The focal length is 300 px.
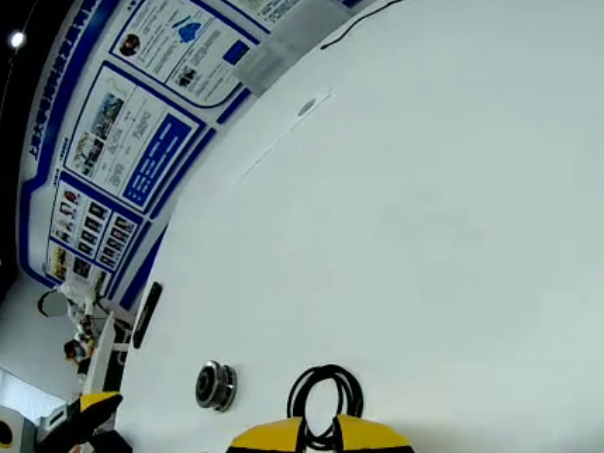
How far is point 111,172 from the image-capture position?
2.28m

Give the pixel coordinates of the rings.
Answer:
(324, 391)

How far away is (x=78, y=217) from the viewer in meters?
2.51

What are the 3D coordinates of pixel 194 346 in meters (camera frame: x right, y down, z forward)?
(-0.127, 0.136, 0.312)

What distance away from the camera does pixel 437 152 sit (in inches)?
7.27

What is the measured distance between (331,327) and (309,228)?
0.10m

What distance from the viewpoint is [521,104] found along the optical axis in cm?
14.6

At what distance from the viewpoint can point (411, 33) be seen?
353mm

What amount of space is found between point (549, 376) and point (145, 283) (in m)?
3.73

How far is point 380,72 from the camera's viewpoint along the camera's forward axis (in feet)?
1.10

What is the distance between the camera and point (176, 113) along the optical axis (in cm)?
205.8

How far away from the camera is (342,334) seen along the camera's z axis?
162 mm

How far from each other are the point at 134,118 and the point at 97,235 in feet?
4.66

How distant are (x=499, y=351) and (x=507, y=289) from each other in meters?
0.03

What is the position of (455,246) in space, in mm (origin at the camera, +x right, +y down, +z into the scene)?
(77, 8, 137)

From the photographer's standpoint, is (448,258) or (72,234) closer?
(448,258)

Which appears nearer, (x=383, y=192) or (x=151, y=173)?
(x=383, y=192)

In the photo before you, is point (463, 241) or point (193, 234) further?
point (193, 234)
